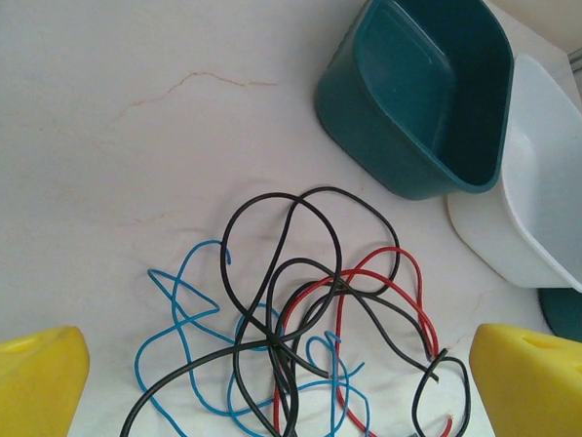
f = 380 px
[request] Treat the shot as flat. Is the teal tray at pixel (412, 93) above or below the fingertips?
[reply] Above
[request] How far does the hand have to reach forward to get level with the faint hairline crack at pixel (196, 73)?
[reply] About 0.206 metres
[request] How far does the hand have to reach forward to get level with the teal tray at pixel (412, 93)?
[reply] About 0.331 metres
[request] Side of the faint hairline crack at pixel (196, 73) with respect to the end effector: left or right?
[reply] Left
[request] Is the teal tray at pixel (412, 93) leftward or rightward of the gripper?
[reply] Right
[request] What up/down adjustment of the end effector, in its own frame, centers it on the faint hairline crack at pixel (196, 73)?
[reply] Up 0.038 metres
